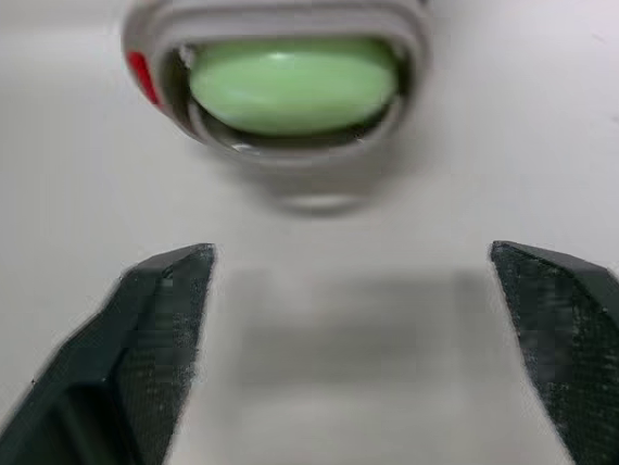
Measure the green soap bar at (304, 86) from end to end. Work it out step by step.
Actual size ≈ 4.4 cm
Opposite edges: (191, 89), (396, 84)
Size in the image = √((396 − 191)² + (89 − 84)²) = 205 px
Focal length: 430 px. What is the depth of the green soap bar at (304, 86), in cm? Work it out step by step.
Depth = focal length × actual size ÷ size in the image = 430 × 4.4 ÷ 205 = 9.2 cm
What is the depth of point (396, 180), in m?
0.127
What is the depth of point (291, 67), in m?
0.086
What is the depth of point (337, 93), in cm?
8.7
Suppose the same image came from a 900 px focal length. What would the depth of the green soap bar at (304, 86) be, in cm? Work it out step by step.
Depth = focal length × actual size ÷ size in the image = 900 × 4.4 ÷ 205 = 19.3 cm
